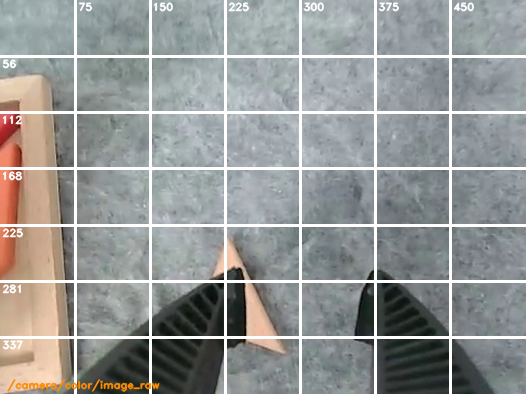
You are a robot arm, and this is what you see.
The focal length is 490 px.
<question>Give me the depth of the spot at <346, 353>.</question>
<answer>Approx. 18.5 centimeters</answer>
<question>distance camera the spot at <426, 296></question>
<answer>Approx. 19.0 centimeters</answer>
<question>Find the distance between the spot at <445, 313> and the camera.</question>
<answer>Approx. 18.8 centimeters</answer>
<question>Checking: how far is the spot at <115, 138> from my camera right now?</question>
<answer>Approx. 20.6 centimeters</answer>
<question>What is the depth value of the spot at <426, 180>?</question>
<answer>Approx. 20.0 centimeters</answer>
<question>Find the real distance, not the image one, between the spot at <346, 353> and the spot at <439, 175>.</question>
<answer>Approx. 8.2 centimeters</answer>
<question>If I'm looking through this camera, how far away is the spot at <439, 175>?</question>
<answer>Approx. 20.0 centimeters</answer>
